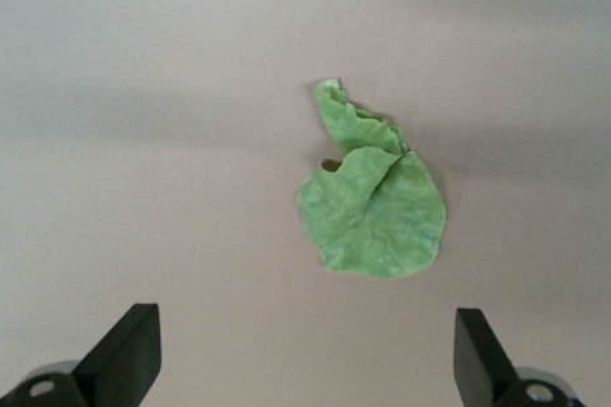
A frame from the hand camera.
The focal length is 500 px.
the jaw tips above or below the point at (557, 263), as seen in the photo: below
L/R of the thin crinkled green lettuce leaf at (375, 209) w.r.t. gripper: right
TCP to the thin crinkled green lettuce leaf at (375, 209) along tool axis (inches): 7.4
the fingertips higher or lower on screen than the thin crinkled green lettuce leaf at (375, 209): lower
